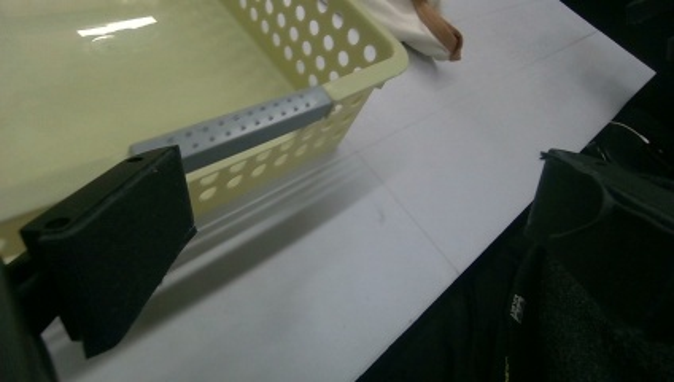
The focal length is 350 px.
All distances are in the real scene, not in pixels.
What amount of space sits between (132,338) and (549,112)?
1.345 ft

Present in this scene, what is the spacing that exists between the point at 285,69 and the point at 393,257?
6.11 inches

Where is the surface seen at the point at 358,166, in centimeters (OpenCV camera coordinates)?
(1.6, -1.6, 23.6)

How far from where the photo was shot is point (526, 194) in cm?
28.0

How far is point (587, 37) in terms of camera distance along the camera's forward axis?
51.9 centimetres

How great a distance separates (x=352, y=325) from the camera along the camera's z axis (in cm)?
18.0

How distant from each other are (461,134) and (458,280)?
131mm

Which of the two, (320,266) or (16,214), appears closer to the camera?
(16,214)

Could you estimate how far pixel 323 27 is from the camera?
8.32 inches

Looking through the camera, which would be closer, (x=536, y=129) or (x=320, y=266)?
(x=320, y=266)

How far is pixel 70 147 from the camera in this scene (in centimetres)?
18.5

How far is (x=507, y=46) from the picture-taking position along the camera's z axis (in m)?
0.41

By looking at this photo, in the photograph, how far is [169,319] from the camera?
15.7 centimetres

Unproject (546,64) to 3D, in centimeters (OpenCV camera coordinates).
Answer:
(26.2, -15.7, 42.5)

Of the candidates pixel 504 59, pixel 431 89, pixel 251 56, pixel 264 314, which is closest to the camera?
pixel 264 314

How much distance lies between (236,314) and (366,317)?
0.07m

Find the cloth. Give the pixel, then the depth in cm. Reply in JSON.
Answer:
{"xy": [412, 27], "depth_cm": 30.9}

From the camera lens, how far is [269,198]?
0.664ft
